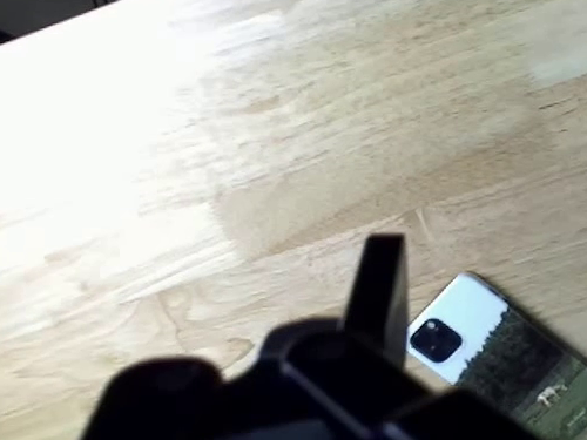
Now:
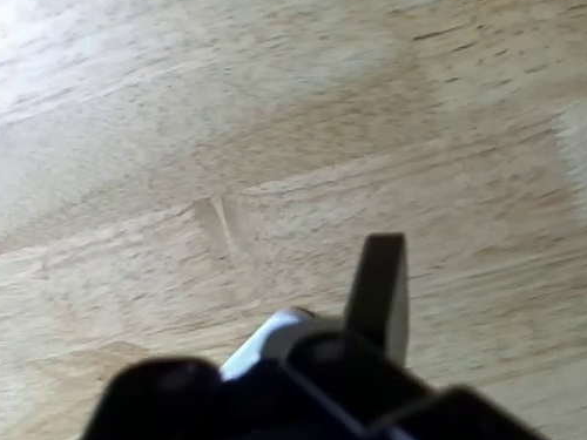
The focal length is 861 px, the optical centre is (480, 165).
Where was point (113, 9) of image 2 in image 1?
[355, 102]
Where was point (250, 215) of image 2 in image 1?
[439, 218]
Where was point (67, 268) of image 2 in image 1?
[324, 257]
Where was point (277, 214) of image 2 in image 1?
[456, 216]
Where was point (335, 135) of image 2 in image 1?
[491, 167]
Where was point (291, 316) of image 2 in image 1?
[468, 277]
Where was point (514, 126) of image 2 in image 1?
out of view
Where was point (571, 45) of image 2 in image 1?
out of view
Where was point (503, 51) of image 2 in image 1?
out of view
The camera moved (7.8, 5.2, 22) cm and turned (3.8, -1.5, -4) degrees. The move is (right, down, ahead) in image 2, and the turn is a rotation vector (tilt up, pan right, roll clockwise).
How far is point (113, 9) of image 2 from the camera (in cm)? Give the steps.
Same point in image 1: (355, 102)
Lens distortion: small
Without the rotation = (355, 102) rotated by (-3.8, 1.5, 4) degrees = (381, 152)
Parallax in x = 381 - 113 = 268 px
Pixels from centre = 381 - 480 = -99 px
Depth = (focal length * move right - pixels from centre * move ahead) / parallax = (861 * 7.8 - (-99) * 22) / 268 = (6715.8 - (-2178)) / 268 = 8893.8 / 268 = 33.2 cm
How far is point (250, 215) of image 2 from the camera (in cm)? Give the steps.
Same point in image 1: (439, 218)
Lens distortion: small
Without the rotation = (439, 218) rotated by (-3.8, 1.5, 4) degrees = (456, 273)
Parallax in x = 456 - 250 = 206 px
Pixels from centre = 456 - 480 = -24 px
Depth = (focal length * move right - pixels from centre * move ahead) / parallax = (861 * 7.8 - (-24) * 22) / 206 = (6715.8 - (-528)) / 206 = 7243.8 / 206 = 35.2 cm
